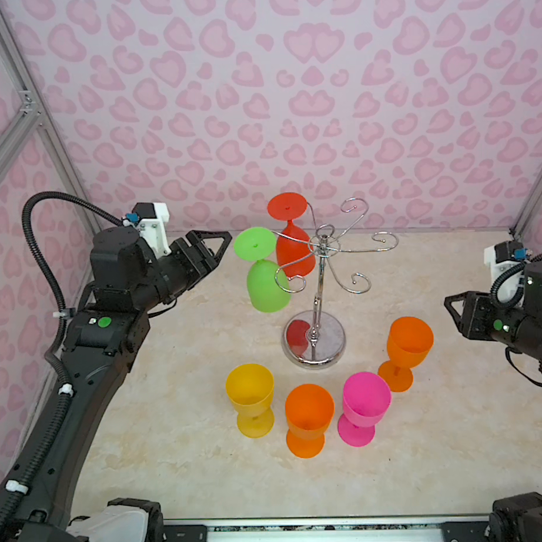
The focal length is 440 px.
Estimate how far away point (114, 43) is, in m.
0.878
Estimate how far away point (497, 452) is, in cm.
85.8
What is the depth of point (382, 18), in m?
0.857
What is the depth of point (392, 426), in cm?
88.8
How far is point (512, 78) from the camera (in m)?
0.936
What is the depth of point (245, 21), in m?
0.855
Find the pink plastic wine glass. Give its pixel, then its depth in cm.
(365, 397), 80.5 cm
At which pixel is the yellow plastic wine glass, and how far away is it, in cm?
(251, 392), 83.2 cm
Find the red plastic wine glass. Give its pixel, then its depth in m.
(298, 257), 0.742 m
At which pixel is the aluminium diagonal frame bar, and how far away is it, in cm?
(26, 115), 90.6 cm
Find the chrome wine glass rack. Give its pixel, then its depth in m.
(308, 335), 1.005 m
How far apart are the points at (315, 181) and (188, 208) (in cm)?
35.4
